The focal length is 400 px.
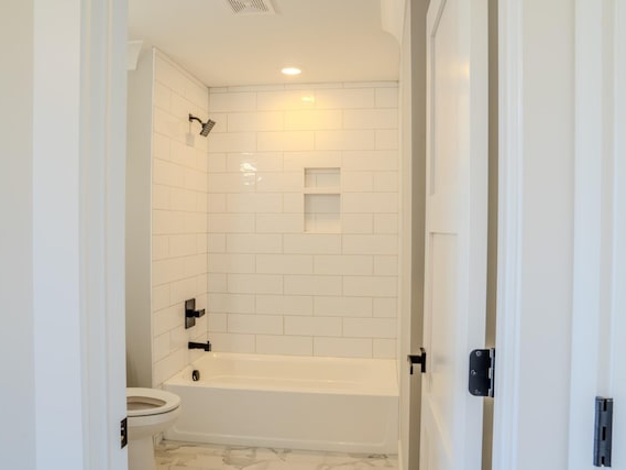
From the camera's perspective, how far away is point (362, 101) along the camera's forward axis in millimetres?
3416

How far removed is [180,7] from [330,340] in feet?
8.71

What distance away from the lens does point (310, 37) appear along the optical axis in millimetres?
2596

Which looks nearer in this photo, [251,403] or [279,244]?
[251,403]

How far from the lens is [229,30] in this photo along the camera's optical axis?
2.51 meters

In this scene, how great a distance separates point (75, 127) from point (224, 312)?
296 centimetres

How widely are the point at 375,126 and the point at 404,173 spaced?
1.40m

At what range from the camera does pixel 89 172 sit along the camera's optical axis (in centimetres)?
84

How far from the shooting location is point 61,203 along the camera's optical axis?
0.83 metres

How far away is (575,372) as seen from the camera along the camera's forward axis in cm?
62

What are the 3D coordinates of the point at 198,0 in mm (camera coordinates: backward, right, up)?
(-2159, -604, 1241)

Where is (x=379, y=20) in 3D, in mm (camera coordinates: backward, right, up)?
(-2354, 389, 1259)

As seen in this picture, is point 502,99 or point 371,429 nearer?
point 502,99

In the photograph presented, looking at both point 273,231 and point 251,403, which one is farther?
point 273,231

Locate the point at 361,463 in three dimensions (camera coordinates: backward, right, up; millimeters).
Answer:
(-2652, 321, -1511)

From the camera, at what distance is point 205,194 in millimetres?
3606

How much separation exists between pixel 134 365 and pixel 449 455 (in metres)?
2.56

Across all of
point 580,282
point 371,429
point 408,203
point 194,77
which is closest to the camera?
point 580,282

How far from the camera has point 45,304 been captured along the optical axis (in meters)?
0.84

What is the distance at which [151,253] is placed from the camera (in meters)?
2.81

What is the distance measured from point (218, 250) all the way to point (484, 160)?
10.3 feet

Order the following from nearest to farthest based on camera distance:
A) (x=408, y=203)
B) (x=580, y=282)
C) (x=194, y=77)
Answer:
(x=580, y=282)
(x=408, y=203)
(x=194, y=77)

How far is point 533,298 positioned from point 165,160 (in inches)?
111
